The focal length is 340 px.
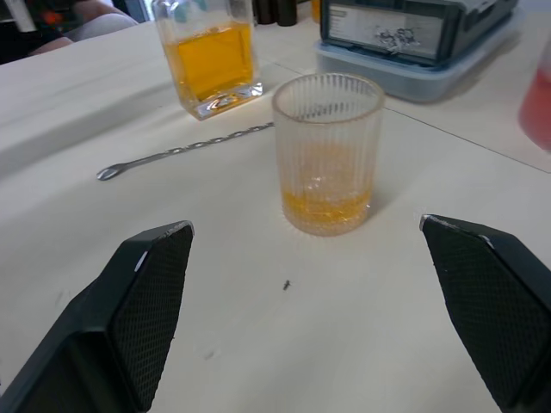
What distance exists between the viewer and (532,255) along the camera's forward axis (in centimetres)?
6.8

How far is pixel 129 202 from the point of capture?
0.938ft

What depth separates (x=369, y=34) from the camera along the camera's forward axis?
1.222ft

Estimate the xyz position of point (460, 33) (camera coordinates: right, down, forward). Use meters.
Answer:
(0.179, -0.164, 0.324)

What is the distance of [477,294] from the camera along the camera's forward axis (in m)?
0.076

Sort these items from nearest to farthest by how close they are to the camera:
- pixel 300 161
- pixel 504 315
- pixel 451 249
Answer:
pixel 504 315 → pixel 451 249 → pixel 300 161

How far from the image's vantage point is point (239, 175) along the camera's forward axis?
0.988 feet

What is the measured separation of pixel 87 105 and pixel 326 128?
0.370 metres

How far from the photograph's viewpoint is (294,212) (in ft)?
0.794

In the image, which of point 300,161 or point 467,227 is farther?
point 300,161

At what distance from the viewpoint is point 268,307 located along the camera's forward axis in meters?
0.208

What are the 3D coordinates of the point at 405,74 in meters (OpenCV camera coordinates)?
(0.132, -0.131, 0.342)

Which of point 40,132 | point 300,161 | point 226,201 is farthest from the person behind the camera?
point 40,132

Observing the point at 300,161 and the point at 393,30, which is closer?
the point at 300,161

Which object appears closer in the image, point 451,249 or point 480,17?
point 451,249

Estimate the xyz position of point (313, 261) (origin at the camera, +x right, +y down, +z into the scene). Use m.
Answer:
(0.026, 0.040, 0.231)

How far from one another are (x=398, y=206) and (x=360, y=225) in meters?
0.037

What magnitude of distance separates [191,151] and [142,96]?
15.7cm

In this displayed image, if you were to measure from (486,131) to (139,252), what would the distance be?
350 mm

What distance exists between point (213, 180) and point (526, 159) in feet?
0.892

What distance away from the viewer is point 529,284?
6.2 centimetres

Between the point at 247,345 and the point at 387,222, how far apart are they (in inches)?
5.25

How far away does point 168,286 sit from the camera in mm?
80
